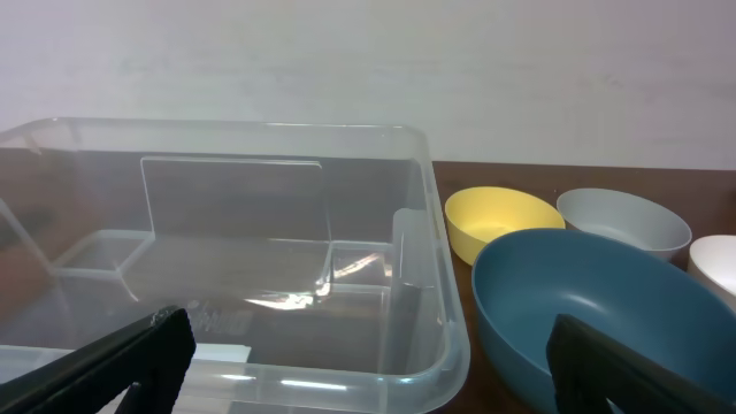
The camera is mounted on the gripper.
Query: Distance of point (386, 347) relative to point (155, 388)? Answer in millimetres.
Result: 231
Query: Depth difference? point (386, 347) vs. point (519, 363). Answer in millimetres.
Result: 67
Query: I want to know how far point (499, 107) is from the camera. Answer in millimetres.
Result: 547
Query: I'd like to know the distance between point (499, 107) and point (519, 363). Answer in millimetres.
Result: 415
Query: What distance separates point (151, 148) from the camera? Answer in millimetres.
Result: 368
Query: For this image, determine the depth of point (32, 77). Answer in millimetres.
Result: 582
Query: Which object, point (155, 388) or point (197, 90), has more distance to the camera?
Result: point (197, 90)
